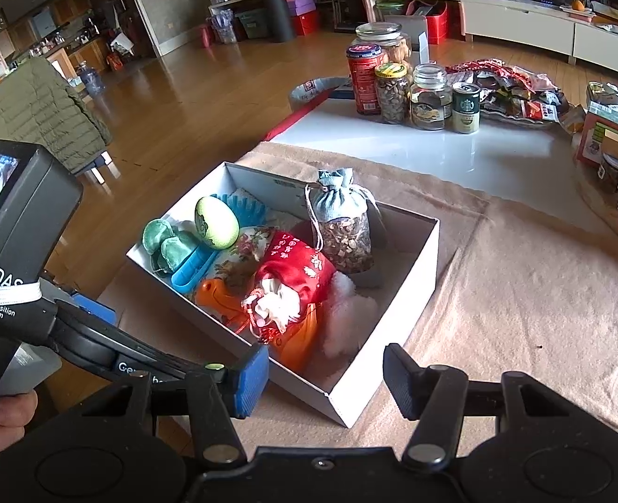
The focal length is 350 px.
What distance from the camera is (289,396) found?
33.3cm

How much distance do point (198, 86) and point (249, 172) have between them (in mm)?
2039

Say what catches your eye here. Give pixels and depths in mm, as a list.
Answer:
- beige cloth (533,292): 342 mm

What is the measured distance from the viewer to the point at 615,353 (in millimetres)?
260

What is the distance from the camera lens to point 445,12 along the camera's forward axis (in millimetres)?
1608

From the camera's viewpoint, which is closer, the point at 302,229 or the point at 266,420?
the point at 266,420

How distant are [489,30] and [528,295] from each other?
2.045 meters

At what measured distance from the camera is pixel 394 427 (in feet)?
0.950

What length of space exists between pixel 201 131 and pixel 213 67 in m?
1.195

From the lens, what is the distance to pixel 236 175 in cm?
46.5

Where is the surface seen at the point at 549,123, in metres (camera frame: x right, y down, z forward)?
(0.443, -0.251, 0.508)

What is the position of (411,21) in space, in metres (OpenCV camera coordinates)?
(0.241, -0.573, 0.697)

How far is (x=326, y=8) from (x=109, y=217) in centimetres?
232.0

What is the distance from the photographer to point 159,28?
343.2 centimetres

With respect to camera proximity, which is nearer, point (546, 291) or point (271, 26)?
point (546, 291)

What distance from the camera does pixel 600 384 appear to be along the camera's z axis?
0.247 meters

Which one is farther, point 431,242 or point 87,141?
point 87,141

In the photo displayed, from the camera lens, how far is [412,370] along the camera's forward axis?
0.097 m
